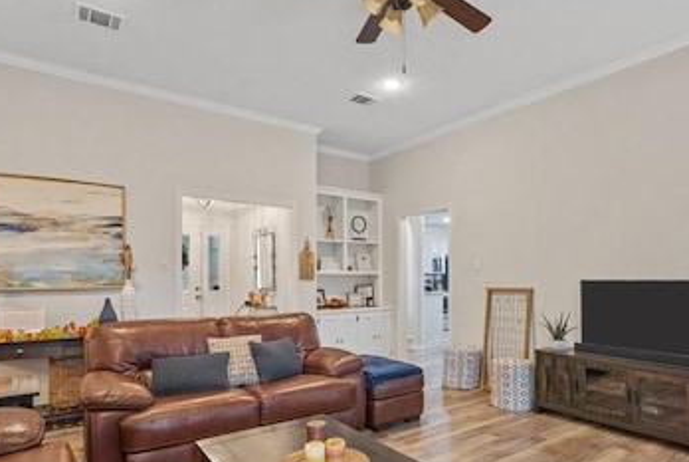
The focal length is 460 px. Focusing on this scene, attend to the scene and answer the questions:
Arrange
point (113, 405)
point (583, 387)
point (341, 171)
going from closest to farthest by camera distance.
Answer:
1. point (113, 405)
2. point (583, 387)
3. point (341, 171)

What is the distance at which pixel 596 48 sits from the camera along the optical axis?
3.68 metres

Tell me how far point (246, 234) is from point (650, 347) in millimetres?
5581

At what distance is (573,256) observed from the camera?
4136 millimetres

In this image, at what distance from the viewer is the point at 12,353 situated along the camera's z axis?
3.81m

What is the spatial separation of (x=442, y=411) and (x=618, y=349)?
1.58 meters

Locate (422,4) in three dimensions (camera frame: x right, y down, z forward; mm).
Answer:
(412, -1097, 2370)

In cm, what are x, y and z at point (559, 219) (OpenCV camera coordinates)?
(211, -10, 430)

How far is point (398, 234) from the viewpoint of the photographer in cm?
641

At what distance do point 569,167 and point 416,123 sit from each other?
1.97 metres

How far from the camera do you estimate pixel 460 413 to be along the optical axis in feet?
12.8

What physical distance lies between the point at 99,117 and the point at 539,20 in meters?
3.88

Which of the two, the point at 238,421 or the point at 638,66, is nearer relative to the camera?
the point at 238,421

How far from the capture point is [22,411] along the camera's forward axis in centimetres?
230

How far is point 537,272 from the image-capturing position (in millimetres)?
4466

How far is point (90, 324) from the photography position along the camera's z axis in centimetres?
433

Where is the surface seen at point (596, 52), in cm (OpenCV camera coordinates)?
(210, -144, 375)

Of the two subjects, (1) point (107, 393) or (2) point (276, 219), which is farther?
(2) point (276, 219)

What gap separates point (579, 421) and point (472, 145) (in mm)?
3166

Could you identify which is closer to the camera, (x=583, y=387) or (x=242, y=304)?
(x=583, y=387)

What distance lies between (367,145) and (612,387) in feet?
14.4

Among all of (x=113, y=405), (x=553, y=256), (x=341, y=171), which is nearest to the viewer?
(x=113, y=405)

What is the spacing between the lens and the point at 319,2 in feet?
10.7
